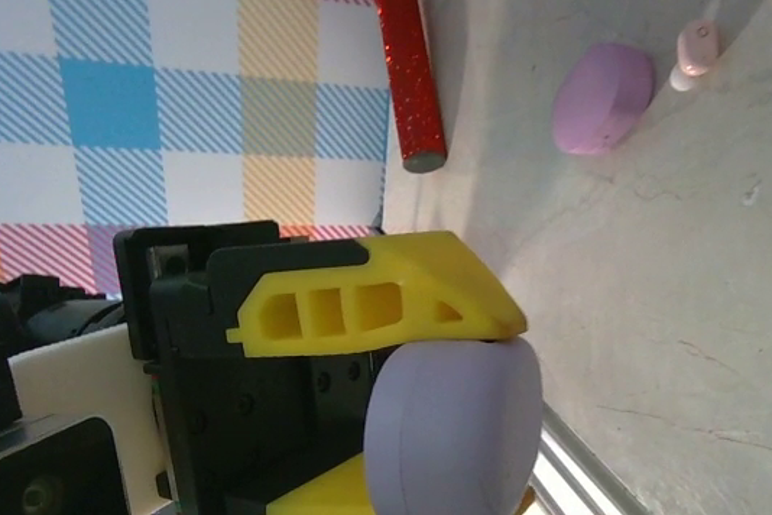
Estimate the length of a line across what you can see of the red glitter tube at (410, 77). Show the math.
Real span ≈ 3.9 cm
Edge pixels: (389, 81), (431, 74)
Apparent span = √((431 − 389)² + (81 − 74)²) = 43 px
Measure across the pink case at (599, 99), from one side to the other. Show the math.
Real span ≈ 4.1 cm
Edge pixels: (569, 76), (632, 124)
Apparent span = √((632 − 569)² + (124 − 76)²) = 79 px
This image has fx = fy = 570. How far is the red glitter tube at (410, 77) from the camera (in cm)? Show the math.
Distance = focal length × real span ÷ apparent span = 570 × 3.9 ÷ 43 = 51.7 cm
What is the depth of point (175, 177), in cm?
66.0
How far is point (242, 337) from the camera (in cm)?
13.2
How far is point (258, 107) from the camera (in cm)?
66.0
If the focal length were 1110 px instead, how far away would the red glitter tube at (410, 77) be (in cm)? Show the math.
Distance = focal length × real span ÷ apparent span = 1110 × 3.9 ÷ 43 = 100.7 cm
